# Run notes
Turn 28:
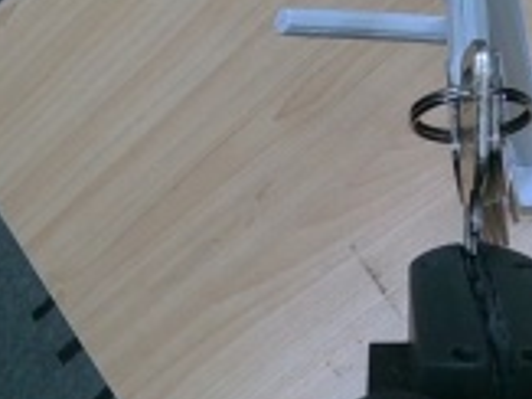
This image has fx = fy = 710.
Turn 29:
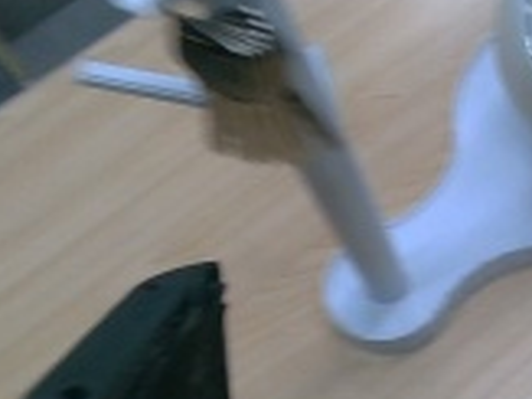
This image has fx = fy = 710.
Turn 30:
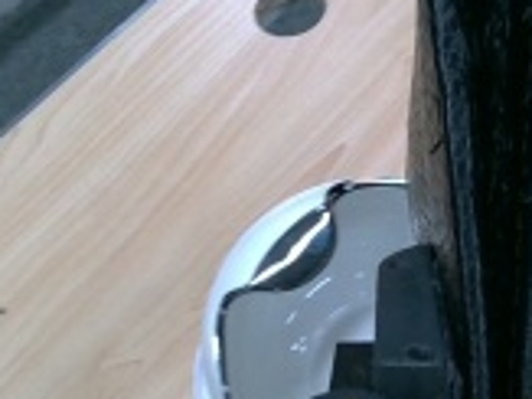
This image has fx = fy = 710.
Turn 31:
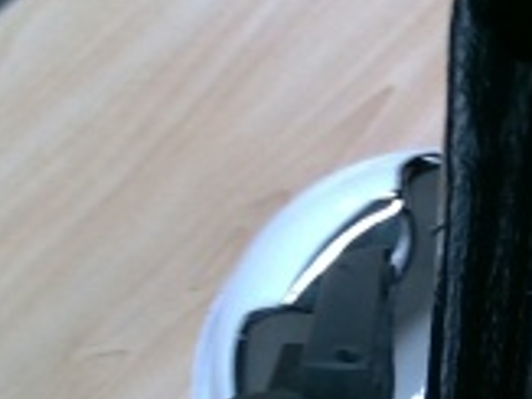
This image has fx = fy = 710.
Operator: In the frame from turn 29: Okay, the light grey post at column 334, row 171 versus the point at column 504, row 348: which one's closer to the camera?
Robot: The light grey post at column 334, row 171
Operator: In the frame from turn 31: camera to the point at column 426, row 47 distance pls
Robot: 0.344 metres
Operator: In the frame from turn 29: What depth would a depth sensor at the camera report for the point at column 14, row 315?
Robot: 0.397 metres
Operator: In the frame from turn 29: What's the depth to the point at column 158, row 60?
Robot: 0.471 metres
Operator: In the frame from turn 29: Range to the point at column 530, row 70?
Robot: 0.252 metres
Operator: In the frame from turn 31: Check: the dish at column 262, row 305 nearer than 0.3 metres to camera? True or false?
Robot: True
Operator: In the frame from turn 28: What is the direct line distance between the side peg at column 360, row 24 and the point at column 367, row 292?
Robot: 0.172 metres
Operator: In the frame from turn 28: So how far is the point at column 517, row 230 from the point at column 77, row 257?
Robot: 0.240 metres
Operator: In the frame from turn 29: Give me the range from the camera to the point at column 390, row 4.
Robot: 0.427 metres
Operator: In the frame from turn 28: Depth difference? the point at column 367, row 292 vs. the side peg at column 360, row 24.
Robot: 0.142 metres
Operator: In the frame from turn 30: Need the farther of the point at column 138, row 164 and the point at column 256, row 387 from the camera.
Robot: The point at column 138, row 164
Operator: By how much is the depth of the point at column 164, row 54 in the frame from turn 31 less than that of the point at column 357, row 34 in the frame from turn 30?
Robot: 0.099 metres
